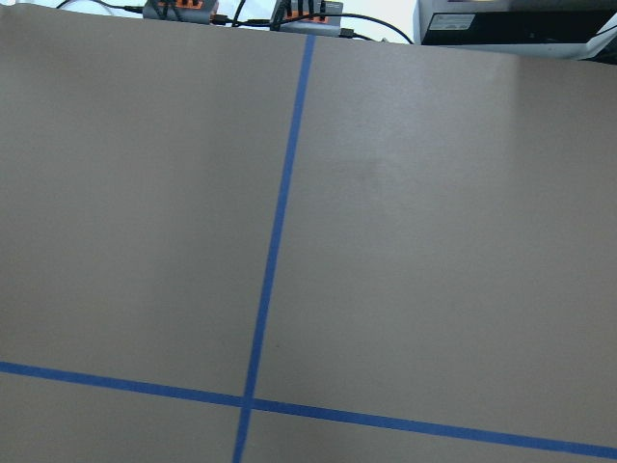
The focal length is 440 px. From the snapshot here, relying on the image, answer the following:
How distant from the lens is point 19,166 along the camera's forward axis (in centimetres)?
48.6

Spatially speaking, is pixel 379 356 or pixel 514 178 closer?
pixel 379 356

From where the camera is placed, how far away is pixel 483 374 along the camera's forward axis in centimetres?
43.3

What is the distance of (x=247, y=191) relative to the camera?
18.65 inches

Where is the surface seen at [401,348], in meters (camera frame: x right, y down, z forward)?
(0.092, 0.117, 0.439)

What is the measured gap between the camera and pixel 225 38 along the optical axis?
1.667 ft

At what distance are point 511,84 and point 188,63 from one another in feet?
1.182

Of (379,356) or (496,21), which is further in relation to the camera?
(496,21)

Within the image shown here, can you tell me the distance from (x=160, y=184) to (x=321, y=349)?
0.243 meters

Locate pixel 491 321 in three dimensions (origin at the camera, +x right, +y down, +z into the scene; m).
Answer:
(0.181, 0.091, 0.442)

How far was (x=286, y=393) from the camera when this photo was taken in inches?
17.10

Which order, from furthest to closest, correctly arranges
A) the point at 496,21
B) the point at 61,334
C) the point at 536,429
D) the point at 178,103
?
the point at 496,21 > the point at 178,103 > the point at 61,334 > the point at 536,429

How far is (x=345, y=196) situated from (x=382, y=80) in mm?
139

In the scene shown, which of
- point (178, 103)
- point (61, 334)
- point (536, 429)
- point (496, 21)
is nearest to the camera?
point (536, 429)

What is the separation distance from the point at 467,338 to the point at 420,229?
117 millimetres

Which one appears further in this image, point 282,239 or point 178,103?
point 178,103

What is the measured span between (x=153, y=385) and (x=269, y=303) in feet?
0.455

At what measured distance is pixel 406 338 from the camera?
0.441m

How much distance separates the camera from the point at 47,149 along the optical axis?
1.604 ft

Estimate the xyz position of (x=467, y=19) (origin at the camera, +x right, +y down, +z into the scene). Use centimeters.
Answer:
(19.9, -26.4, 55.7)

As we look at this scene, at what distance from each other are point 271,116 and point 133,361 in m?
0.293

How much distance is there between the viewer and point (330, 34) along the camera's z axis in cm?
58.7

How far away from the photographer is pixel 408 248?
18.03 inches
